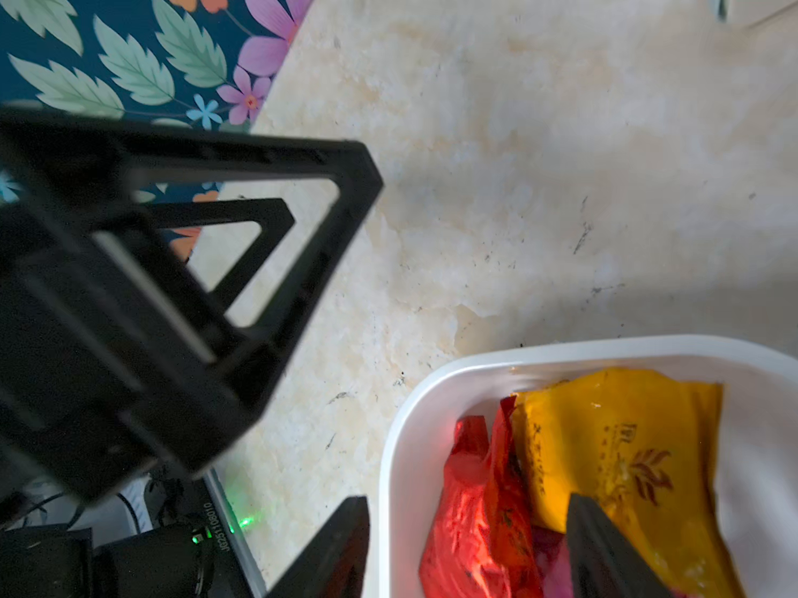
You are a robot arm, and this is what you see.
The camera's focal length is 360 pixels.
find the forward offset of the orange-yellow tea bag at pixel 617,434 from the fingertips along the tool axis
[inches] The orange-yellow tea bag at pixel 617,434: 1.2 inches.
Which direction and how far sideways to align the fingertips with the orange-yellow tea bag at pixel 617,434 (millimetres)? 57 millimetres to the right, approximately.
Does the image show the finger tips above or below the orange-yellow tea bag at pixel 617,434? In the image, the finger tips are below the orange-yellow tea bag at pixel 617,434.
